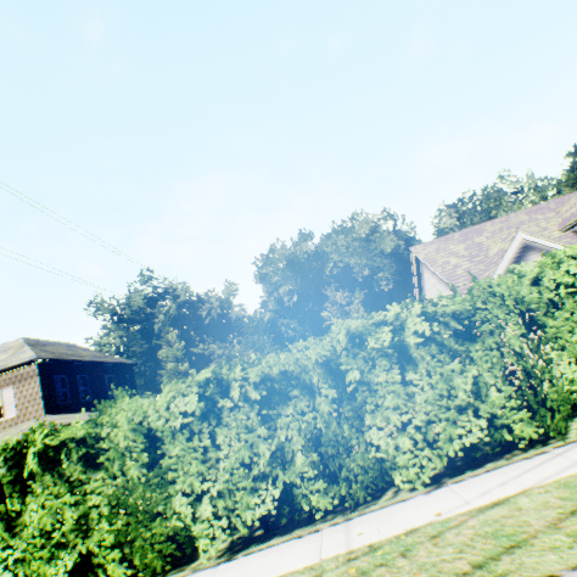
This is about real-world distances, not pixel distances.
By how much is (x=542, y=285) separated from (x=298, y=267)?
48.3 metres

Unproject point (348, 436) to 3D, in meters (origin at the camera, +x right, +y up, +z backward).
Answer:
(1.11, -2.68, -7.06)

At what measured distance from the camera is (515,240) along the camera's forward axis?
16.9 metres

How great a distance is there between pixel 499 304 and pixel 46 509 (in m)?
9.36

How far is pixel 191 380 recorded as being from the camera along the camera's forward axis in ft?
24.5

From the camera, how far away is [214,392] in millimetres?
7596

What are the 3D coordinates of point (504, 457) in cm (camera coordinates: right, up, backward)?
(402, -312, -709)

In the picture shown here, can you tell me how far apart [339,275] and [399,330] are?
54.1 metres

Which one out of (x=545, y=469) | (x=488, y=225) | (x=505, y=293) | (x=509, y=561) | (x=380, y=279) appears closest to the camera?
(x=509, y=561)

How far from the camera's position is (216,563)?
6681mm

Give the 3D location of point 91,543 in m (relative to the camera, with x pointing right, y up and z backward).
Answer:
(-3.38, -4.42, -7.00)

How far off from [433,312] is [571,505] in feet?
11.7

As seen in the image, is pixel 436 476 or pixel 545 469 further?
pixel 436 476

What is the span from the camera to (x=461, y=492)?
598 cm

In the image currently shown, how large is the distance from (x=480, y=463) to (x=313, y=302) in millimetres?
51504

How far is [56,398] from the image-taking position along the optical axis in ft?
71.4

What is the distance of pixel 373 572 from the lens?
4.63m

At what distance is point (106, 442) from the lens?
7.44 m

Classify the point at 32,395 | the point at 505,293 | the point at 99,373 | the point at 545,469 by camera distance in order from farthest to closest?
the point at 99,373
the point at 32,395
the point at 505,293
the point at 545,469

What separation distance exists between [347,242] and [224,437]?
60.1 m

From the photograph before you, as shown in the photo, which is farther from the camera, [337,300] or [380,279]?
[380,279]

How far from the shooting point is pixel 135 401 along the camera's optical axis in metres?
7.61
